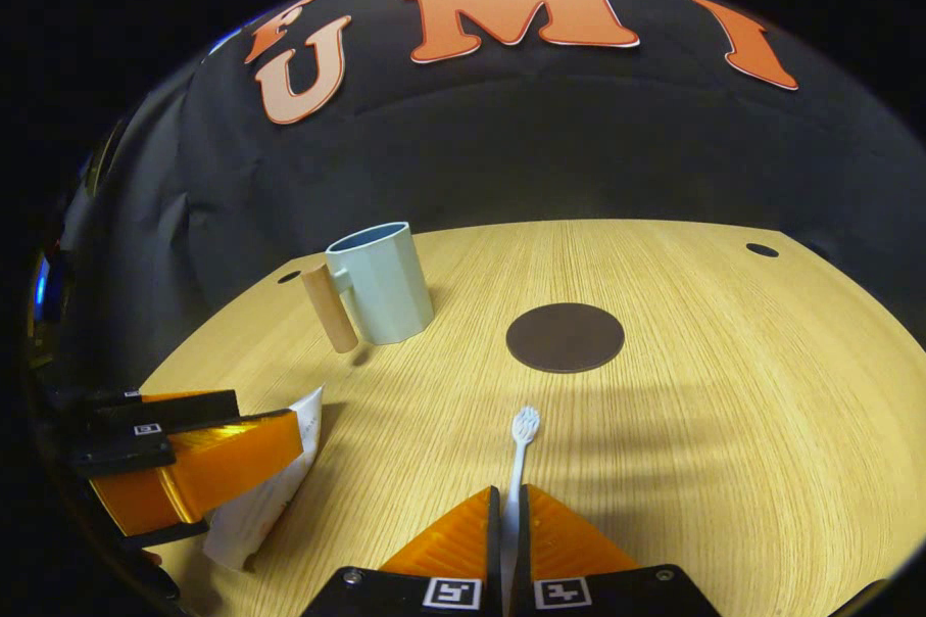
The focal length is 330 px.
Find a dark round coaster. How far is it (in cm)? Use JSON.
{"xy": [563, 337], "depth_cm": 23.4}
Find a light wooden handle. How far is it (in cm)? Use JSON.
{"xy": [322, 291], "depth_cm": 19.7}
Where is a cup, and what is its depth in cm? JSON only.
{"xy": [367, 276], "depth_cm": 21.9}
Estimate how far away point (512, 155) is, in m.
0.413
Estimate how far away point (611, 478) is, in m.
0.142
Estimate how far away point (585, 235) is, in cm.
40.8
